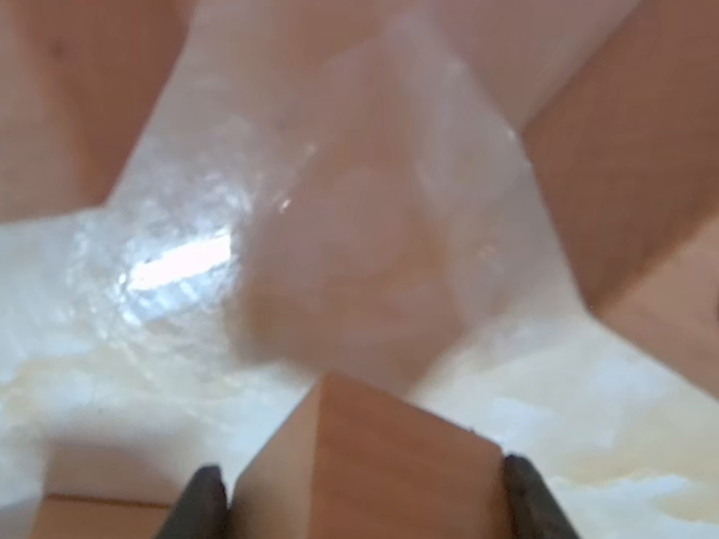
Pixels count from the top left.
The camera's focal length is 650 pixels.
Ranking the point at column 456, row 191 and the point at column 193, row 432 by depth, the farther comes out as the point at column 193, row 432.
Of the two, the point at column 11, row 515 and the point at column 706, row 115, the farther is the point at column 11, row 515.
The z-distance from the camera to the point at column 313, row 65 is 8cm.
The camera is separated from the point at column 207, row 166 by 8cm.
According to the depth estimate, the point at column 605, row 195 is 7cm from the camera.
